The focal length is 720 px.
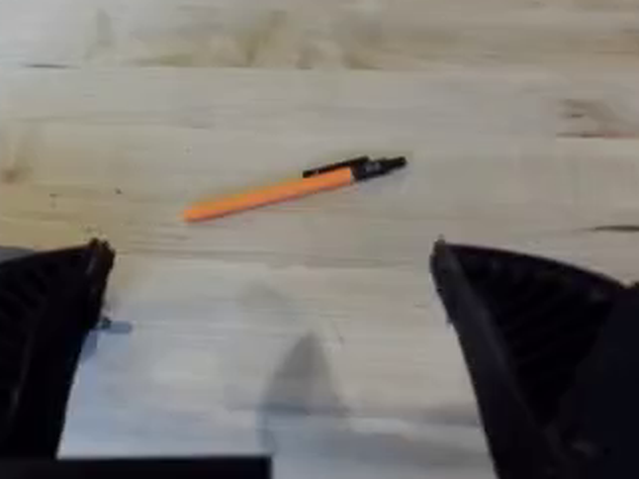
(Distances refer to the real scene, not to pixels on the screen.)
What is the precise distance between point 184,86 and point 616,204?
0.286m

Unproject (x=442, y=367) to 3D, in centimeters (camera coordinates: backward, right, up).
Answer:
(-43.2, 7.0, -7.3)

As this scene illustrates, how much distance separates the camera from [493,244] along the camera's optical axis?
447 millimetres

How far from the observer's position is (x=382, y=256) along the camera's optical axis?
0.450 m

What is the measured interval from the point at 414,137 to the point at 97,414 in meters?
0.262

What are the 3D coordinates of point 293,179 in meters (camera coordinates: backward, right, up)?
(-0.467, -0.017, 0.039)

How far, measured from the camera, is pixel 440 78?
0.477 meters

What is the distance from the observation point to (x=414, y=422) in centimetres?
42.6

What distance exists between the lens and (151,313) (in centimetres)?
45.2

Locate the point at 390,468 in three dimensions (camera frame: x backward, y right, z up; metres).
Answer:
(-0.421, 0.039, -0.128)

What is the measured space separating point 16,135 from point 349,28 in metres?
0.243

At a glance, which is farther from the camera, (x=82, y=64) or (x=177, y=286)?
(x=82, y=64)

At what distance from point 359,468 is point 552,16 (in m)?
0.312

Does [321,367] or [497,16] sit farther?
[497,16]

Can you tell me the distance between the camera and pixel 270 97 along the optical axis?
0.483 metres

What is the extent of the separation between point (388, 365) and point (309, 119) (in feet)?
0.542

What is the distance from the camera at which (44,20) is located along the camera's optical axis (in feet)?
1.678

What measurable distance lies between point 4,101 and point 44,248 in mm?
116

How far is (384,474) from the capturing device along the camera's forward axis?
421 millimetres

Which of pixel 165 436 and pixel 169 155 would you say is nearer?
pixel 165 436

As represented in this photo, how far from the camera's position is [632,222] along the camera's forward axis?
17.52 inches
